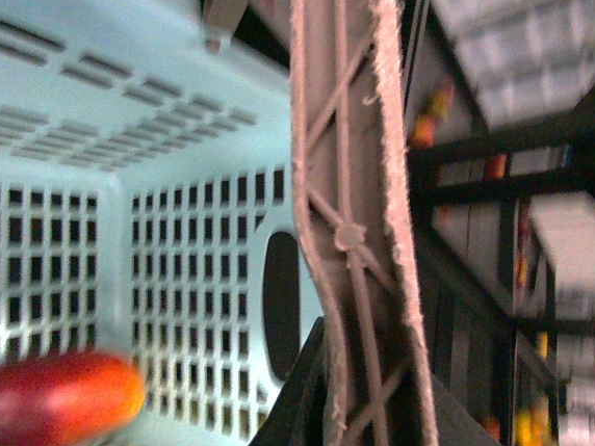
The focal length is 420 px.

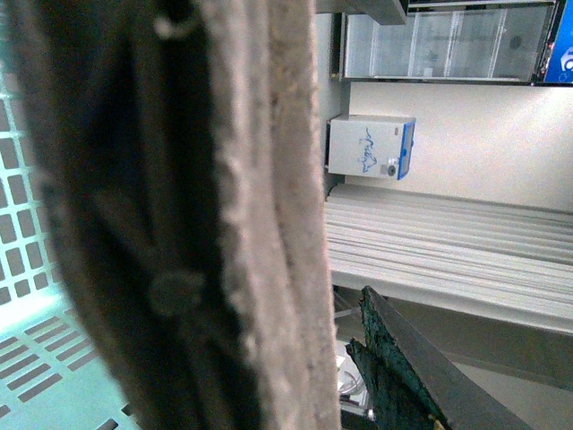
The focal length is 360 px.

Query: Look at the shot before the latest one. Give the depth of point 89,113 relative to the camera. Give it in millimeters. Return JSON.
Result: {"estimate_mm": 243}
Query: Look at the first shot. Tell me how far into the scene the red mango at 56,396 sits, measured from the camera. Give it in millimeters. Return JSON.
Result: {"estimate_mm": 276}
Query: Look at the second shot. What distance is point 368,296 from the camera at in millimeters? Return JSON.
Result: {"estimate_mm": 91}
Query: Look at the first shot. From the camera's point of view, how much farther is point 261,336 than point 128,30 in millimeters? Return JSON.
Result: {"estimate_mm": 118}
